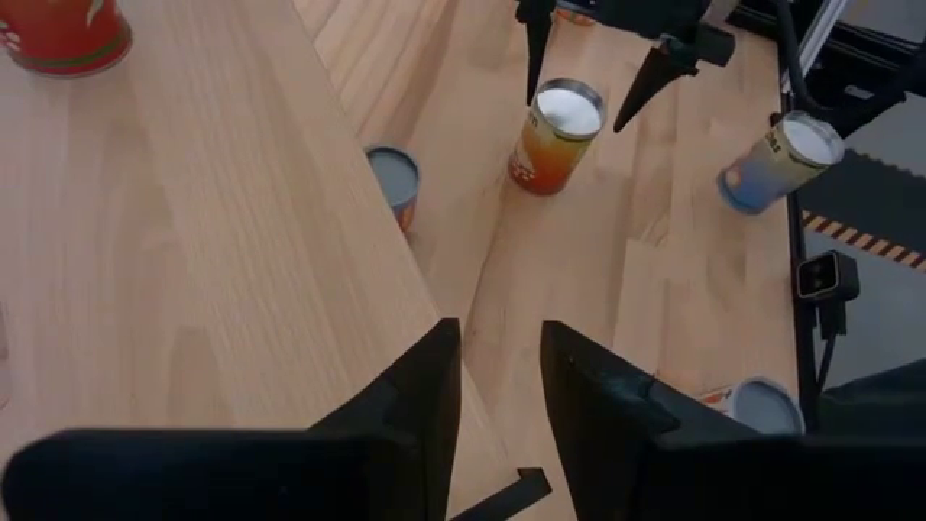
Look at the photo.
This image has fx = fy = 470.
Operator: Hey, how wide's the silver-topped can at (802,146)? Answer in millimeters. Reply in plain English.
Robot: Measured across, the silver-topped can at (802,146) comes to 64 mm.
